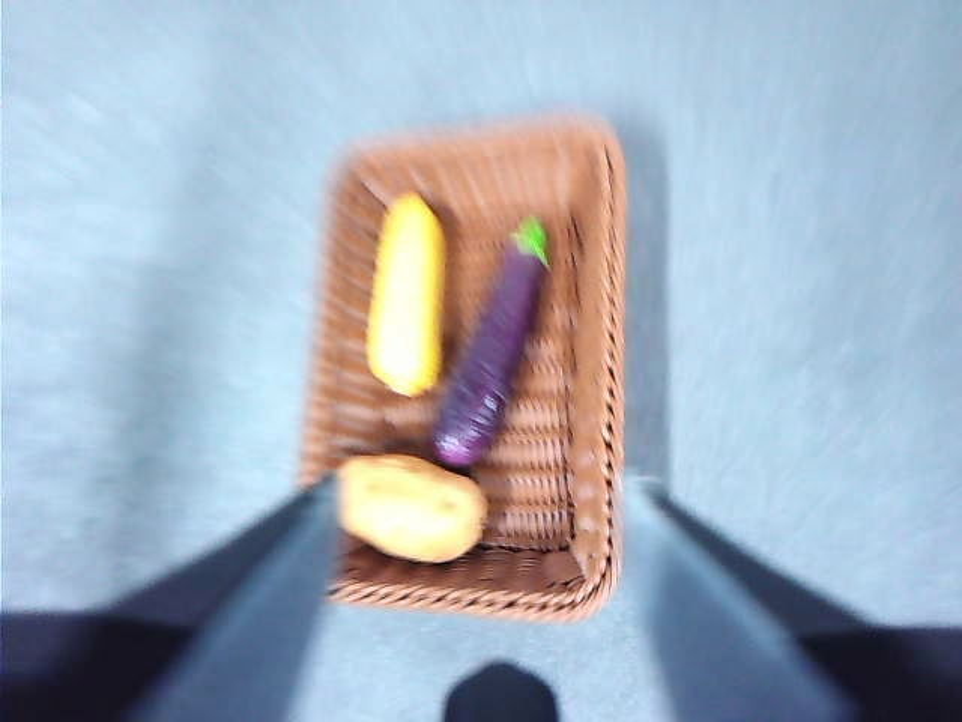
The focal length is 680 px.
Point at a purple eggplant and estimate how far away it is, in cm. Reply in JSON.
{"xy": [478, 390], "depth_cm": 40.8}
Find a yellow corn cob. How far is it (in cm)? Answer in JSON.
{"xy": [409, 277], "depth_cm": 43.5}
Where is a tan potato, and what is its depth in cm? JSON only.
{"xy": [388, 492], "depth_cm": 38.6}
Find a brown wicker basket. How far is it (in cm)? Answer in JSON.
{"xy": [546, 563], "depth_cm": 9.3}
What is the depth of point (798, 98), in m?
0.459
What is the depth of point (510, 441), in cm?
44.3
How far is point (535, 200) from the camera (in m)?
0.463
